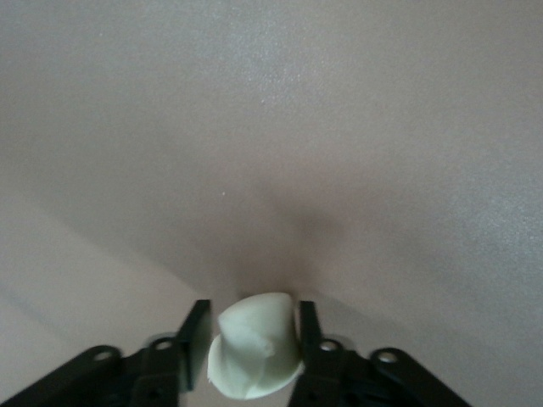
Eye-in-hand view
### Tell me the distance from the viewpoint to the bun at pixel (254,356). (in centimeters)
About 13.0 centimeters.

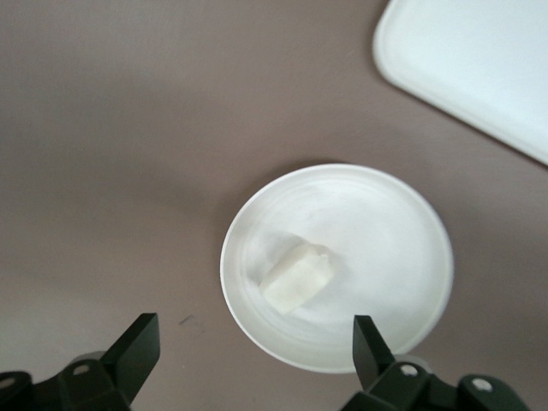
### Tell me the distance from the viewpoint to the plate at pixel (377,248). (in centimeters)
About 29.2 centimeters.

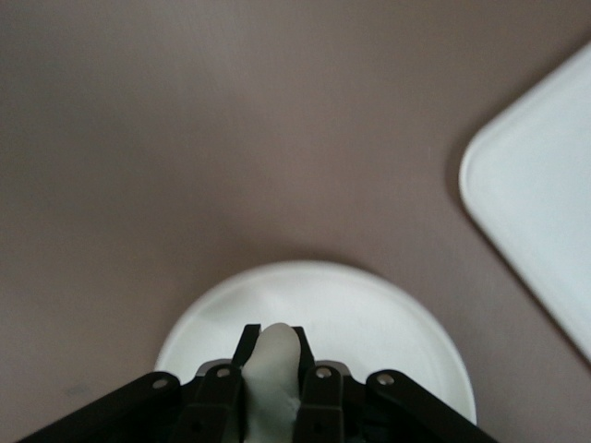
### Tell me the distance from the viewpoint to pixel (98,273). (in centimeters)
About 23.8 centimeters.

